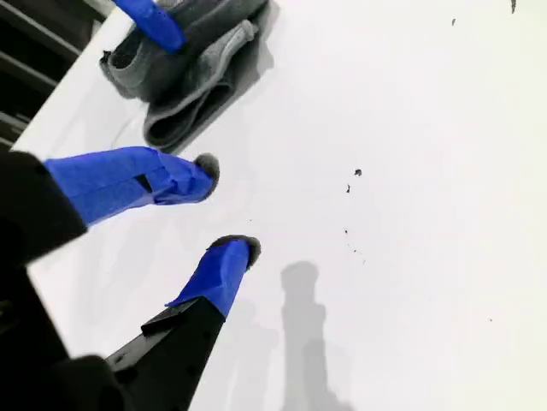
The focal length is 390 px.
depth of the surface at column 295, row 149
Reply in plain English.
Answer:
About 0.172 m.
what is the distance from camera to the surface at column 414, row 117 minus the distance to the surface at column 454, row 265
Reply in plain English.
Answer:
It's 0.022 m farther away.
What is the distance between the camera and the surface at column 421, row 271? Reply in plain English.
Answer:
It's roughly 0.125 m from the lens.
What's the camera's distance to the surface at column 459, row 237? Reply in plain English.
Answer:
About 0.121 m.
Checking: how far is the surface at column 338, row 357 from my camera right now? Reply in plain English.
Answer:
Approximately 0.133 m.
